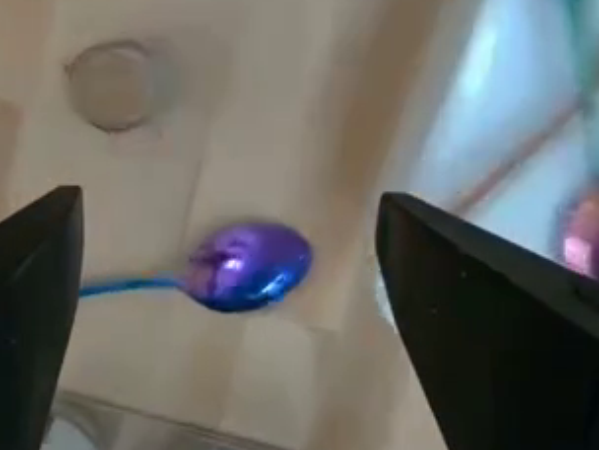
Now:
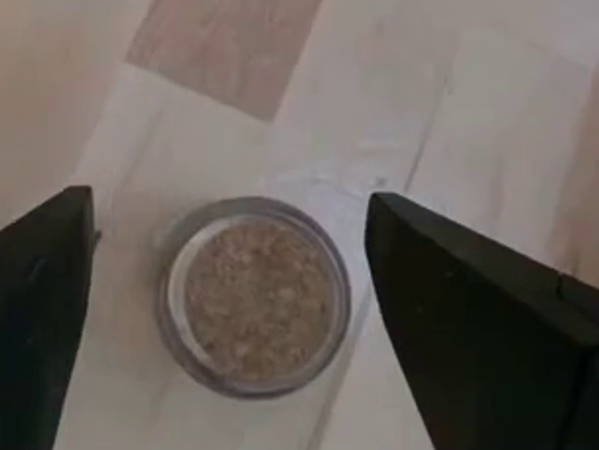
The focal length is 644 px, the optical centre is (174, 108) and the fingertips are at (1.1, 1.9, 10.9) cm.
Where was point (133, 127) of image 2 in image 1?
[72, 4]
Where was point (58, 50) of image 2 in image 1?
out of view
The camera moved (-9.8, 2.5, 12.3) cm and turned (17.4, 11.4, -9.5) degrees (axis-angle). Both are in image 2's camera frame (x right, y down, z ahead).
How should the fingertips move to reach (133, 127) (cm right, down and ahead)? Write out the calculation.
Match in image 1: (72, 4)
Lens distortion: small
With the camera's turn undone = (72, 4) rotated by (-17.4, -11.4, 9.5) degrees = (-61, 173)
Shift in x = -61 - 133 = -194 px
Pixels from centre = -61 - 174 = -235 px
Depth = (focal length * move right - pixels from centre * move ahead) / shift = (644 * (-9.8) - (-235) * 12.3) / (-194) = (-6311.2 - (-2890.5)) / (-194) = -3420.7 / (-194) = 17.6 cm
Right of the camera = (x - centre x) * depth / focal length = (133 - 174) * 17.6 / 644 = -1.1 cm
Down from the camera = (y - centre y) * depth / focal length = (127 - 108) * 17.6 / 644 = 0.5 cm
Offset = (right, down, depth) - fingertips = (-1.1, 0.5, 17.6) - (1.1, 1.9, 10.9) = (-2.2, -1.4, 6.7) cm
Between the fingers? no
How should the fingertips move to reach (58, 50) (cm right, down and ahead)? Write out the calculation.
Match in image 1: out of view, so can't triangulate
Depth ≈ 18.2 cm
Right of the camera = (x - centre x) * depth / focal length = (58 - 174) * 18.2 / 644 = -3.3 cm
Down from the camera = (y - centre y) * depth / focal length = (50 - 108) * 18.2 / 644 = -1.6 cm
Offset = (right, down, depth) - fingertips = (-3.3, -1.6, 18.2) - (1.1, 1.9, 10.9) = (-4.4, -3.5, 7.3) cm
Between the fingers? no
